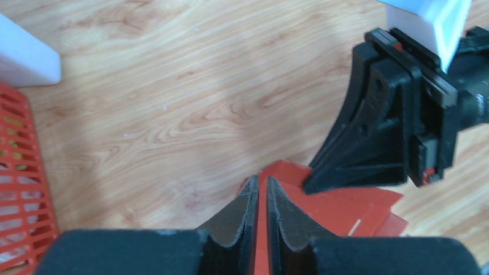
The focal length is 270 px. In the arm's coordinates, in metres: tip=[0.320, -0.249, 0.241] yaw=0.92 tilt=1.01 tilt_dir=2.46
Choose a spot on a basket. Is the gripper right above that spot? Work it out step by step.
Basket: pixel (27, 220)
Spot straight below the gripper: (252, 181)
Offset right in the picture ≈ -0.255 m
Offset up in the picture ≈ -0.048 m
Picture right, in the arm's axes = (cos(yaw), sin(yaw)) = (cos(0.92), sin(0.92)) = (0.606, 0.796)
Picture up, in the arm's axes = (-sin(yaw), cos(yaw)) = (-0.796, 0.606)
Move = offset right × picture right + offset up × picture up = -0.255 × (0.606, 0.796) + (-0.048) × (-0.796, 0.606) = (-0.116, -0.232) m
New position = tip + move = (0.320, -0.249) + (-0.116, -0.232) = (0.204, -0.481) m
Distance to move = √((-0.116)² + (-0.232)²) = 0.259 m
Lined up (within 0.02 m)? 0.259 ≥ 0.02, so no
